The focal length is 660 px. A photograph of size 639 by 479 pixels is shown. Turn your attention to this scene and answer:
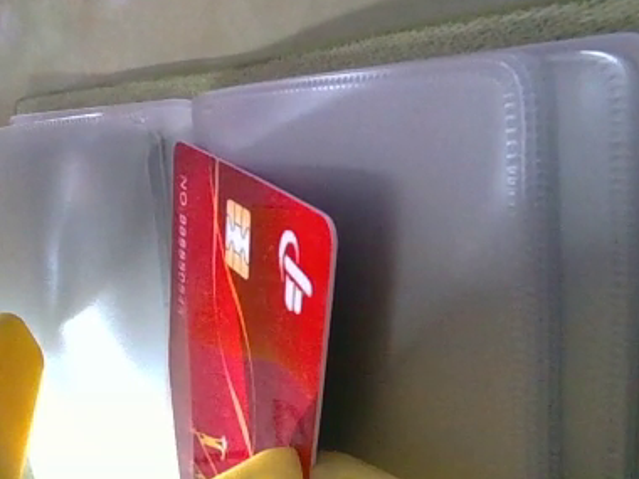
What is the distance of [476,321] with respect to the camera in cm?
9.2

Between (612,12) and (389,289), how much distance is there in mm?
47

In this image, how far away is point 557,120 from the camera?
8.2 centimetres

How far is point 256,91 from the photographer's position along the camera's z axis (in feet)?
0.361

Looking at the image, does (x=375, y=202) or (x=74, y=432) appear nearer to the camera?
(x=375, y=202)

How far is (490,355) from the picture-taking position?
0.300 feet

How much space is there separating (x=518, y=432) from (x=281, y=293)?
0.038 m

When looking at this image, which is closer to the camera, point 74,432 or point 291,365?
point 291,365

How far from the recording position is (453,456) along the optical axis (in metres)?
0.098

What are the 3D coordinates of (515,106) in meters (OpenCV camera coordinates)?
(0.024, -0.017, 0.083)

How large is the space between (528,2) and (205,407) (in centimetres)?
8.5

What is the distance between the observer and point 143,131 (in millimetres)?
130

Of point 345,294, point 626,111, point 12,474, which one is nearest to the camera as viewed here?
point 626,111

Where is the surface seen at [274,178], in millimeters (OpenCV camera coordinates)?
(-7, -10, 107)

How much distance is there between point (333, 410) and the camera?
11.0 cm

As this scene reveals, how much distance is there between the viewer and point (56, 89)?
6.12 inches

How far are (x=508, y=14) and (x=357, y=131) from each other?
0.026m

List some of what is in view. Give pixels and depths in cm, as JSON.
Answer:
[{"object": "red credit card", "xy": [256, 315], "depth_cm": 10.0}, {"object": "card holder", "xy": [458, 298], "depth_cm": 9.3}]
